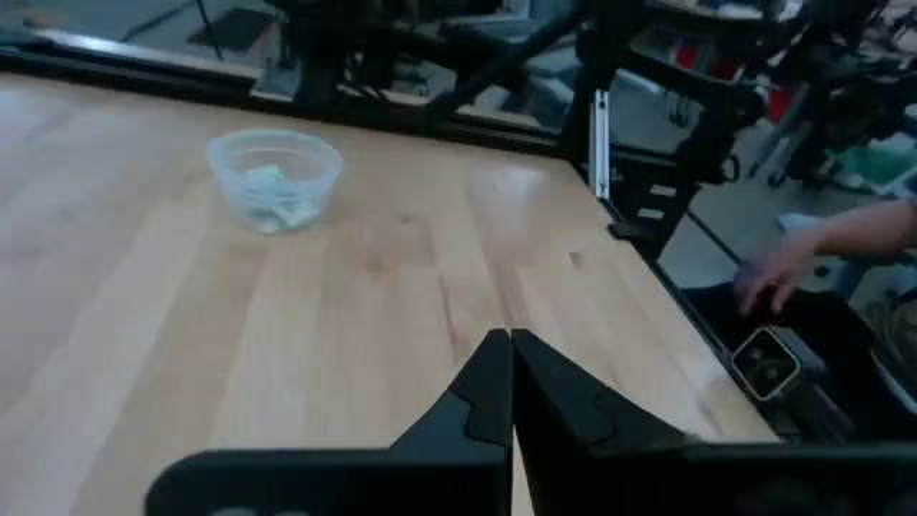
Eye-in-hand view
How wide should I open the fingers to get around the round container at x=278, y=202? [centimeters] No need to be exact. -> Maybe 9 centimeters.
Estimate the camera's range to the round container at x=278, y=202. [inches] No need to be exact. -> It's roughly 15 inches from the lens.
